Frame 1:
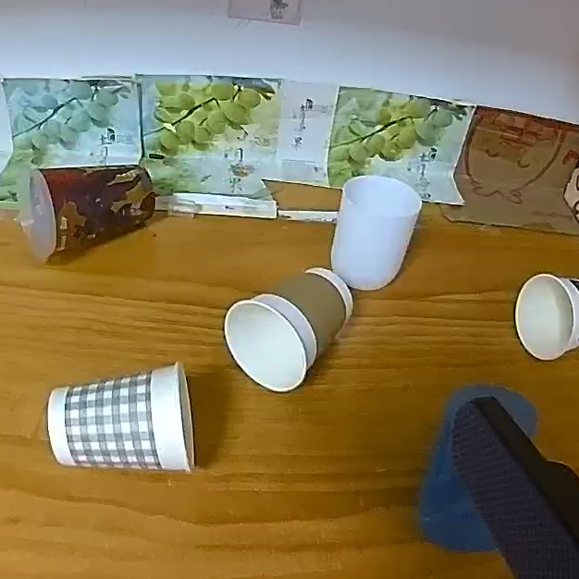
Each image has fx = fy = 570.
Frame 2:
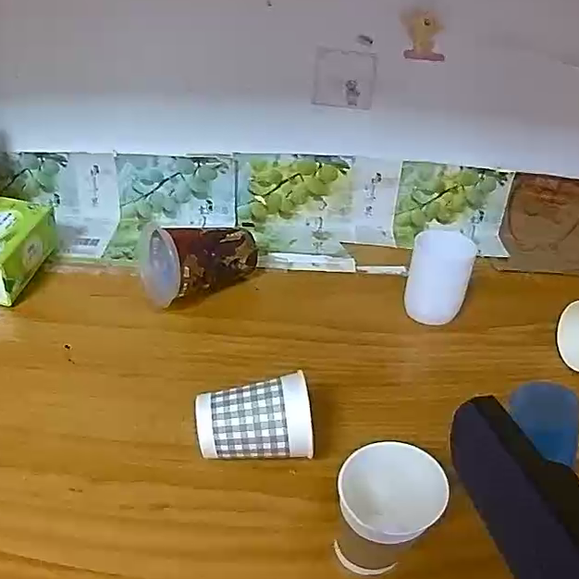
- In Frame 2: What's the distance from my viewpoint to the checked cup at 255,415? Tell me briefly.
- I'd say 40.6 centimetres.
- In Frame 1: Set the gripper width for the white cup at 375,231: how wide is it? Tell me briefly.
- Probably around 6.4 centimetres.
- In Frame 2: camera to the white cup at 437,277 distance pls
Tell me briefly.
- Somewhere near 54.0 centimetres.
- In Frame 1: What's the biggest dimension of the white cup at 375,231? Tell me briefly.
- Somewhere around 10.0 centimetres.
